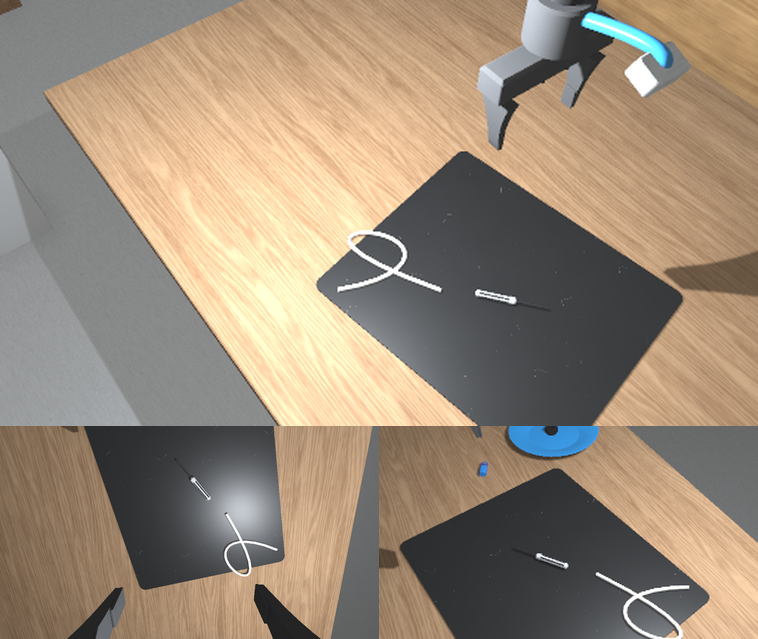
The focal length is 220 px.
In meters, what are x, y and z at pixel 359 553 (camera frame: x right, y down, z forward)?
(1.168, 0.149, 1.491)

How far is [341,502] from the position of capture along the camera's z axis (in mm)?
464

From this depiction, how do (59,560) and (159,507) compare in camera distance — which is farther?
(59,560)

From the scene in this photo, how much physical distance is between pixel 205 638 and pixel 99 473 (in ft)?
1.576

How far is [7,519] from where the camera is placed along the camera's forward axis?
0.457 metres

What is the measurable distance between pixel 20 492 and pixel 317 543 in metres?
0.646

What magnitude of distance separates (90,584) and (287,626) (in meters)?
0.491

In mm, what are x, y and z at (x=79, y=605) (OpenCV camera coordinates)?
(-268, 178, 530)

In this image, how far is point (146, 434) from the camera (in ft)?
1.340

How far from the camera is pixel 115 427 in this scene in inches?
15.88

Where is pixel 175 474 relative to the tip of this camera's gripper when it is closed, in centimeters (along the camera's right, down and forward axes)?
(-2.9, -16.5, 26.2)

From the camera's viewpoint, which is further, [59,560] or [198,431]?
[59,560]

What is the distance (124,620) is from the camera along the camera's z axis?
549mm

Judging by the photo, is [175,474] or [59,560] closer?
[175,474]

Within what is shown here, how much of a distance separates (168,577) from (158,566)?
0.038 m

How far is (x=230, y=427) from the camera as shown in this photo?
40.8cm

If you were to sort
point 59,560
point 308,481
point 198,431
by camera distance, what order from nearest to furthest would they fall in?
1. point 198,431
2. point 308,481
3. point 59,560

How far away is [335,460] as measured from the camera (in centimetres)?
43.6

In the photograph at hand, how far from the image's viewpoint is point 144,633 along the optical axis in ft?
1.849

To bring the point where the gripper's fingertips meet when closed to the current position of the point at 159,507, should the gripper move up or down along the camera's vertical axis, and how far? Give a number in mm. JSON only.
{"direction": "up", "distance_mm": 101}

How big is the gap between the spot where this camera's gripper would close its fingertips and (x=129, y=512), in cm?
32.4

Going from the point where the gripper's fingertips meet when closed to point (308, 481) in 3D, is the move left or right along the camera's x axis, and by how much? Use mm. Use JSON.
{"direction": "right", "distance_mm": 246}

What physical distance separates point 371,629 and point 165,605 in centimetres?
199.0

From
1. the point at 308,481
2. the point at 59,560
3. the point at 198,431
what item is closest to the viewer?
the point at 198,431

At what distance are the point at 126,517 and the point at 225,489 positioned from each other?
21.7 cm

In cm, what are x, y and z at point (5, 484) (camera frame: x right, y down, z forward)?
(-36.7, -9.7, 43.4)

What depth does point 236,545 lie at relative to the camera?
487 mm
